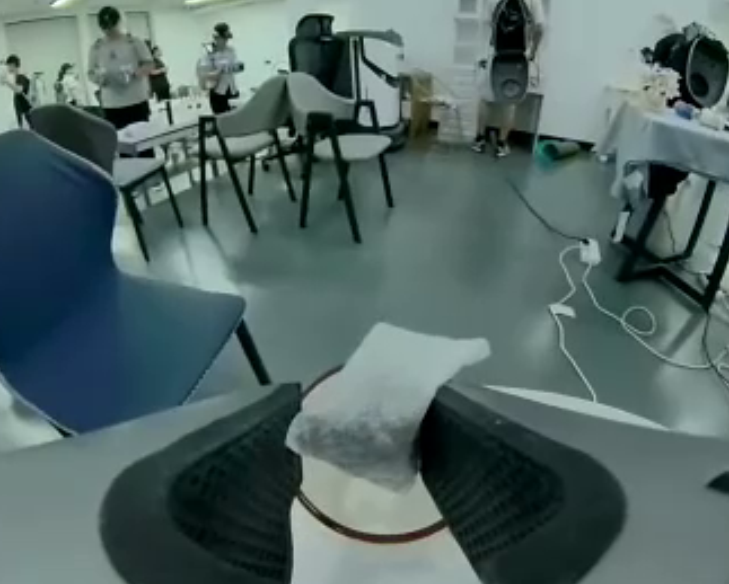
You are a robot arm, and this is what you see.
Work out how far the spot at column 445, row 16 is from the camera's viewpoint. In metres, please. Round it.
3.0

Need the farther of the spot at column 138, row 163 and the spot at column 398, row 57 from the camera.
spot at column 398, row 57

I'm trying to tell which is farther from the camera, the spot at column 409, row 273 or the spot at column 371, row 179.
spot at column 371, row 179

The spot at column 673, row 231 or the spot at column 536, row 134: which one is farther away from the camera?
spot at column 536, row 134

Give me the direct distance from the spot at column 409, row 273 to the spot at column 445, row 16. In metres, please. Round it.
3.3

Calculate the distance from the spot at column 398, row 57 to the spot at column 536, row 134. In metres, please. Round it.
1.7

